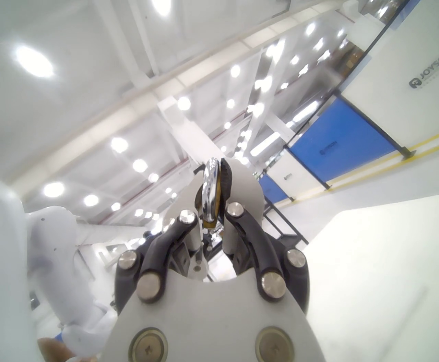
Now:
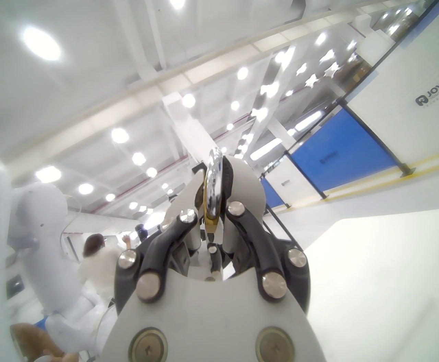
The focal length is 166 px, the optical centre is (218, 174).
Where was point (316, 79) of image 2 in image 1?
[309, 69]
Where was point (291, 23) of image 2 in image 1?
[279, 16]
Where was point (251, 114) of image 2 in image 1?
[248, 111]
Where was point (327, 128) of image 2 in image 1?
[324, 117]
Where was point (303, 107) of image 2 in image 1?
[299, 98]
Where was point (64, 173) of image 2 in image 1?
[69, 187]
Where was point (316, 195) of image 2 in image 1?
[319, 186]
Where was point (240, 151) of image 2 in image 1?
[240, 149]
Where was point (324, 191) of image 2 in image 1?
[327, 181]
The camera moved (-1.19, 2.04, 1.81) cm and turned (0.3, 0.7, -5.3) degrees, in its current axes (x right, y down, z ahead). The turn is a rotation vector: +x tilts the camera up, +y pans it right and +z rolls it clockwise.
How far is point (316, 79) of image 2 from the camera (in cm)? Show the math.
Match in image 1: (309, 69)
Lens distortion: small
Without the rotation = (309, 69) rotated by (-0.3, -0.7, 5.3) degrees = (315, 80)
Shift in x = 315 - 316 = -1 px, too small to triangulate
Estimated depth ≈ 635.1 cm
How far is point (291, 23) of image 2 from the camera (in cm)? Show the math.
Match in image 1: (279, 16)
Lens distortion: too large to triangulate
Estimated depth ≈ 468.5 cm
